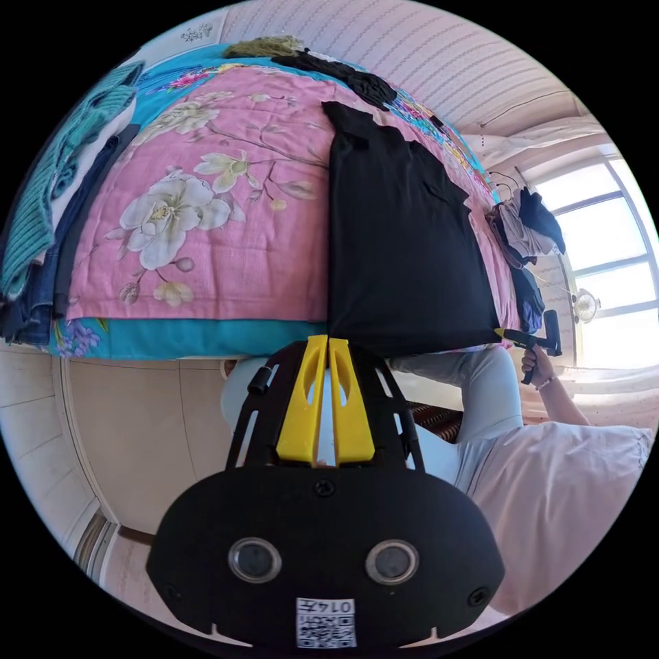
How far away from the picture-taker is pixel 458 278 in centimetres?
37.5

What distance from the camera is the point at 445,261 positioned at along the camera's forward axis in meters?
0.356

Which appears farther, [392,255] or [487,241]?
[487,241]

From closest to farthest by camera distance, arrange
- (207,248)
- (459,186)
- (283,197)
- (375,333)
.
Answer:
(207,248)
(283,197)
(375,333)
(459,186)

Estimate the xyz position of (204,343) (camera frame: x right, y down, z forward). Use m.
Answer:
(-0.155, 0.009, 0.204)

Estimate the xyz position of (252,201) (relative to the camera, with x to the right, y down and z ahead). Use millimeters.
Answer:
(-99, -166, 192)

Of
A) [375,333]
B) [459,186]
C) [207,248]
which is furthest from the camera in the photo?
[459,186]

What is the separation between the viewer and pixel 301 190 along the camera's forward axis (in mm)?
221

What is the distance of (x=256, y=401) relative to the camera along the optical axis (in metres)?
0.077

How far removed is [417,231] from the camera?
0.320 m

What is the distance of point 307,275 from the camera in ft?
0.755

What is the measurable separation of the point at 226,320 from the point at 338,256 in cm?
16.0

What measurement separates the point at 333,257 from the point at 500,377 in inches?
24.46

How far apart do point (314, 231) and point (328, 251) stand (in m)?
0.033

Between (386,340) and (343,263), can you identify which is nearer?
(343,263)

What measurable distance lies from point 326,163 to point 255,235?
191 mm

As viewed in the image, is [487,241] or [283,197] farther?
[487,241]

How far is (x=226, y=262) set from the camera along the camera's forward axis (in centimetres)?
18.4

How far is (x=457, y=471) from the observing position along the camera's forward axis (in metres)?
0.254

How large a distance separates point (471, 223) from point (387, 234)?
481 millimetres

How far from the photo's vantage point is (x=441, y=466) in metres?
0.255

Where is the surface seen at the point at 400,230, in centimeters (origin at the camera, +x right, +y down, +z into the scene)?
(11.9, -18.3, 29.5)

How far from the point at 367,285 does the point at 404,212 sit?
0.190 metres
